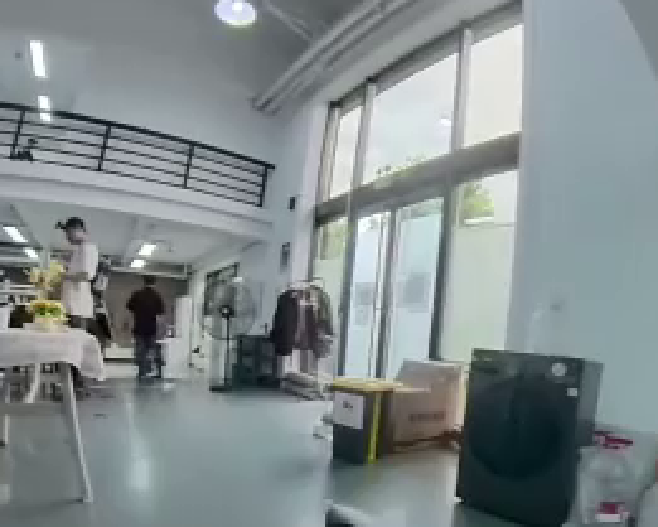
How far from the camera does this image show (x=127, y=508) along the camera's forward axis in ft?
4.522

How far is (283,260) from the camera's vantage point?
5598 mm

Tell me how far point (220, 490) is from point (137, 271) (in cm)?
678.7

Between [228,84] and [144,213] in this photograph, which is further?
[228,84]

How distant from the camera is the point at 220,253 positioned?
747.3 centimetres

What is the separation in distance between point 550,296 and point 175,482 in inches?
99.84

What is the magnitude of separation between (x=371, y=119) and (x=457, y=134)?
66.02 inches

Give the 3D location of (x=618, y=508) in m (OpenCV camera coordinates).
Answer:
(1.155, 0.916, 1.014)

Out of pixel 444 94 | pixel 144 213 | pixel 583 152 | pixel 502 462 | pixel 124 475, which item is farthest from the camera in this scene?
pixel 144 213

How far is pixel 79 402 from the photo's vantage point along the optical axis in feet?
10.909

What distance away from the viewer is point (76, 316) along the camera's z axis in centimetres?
349.1

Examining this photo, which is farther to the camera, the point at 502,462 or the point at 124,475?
the point at 124,475

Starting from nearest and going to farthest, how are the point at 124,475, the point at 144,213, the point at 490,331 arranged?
the point at 124,475 → the point at 490,331 → the point at 144,213

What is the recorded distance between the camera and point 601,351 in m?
1.898

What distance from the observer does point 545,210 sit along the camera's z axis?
8.090 ft

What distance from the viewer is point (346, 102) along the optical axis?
5748mm

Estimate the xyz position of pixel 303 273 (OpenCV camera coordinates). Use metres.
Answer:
(-0.348, 0.133, 5.401)

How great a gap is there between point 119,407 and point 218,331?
2188 millimetres

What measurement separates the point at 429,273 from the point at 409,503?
2.414 metres

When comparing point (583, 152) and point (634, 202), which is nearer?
point (634, 202)

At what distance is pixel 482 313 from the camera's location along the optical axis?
3.081 meters

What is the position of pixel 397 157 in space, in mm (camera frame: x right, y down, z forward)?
(749, -1237, 4492)

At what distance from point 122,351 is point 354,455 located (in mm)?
6407
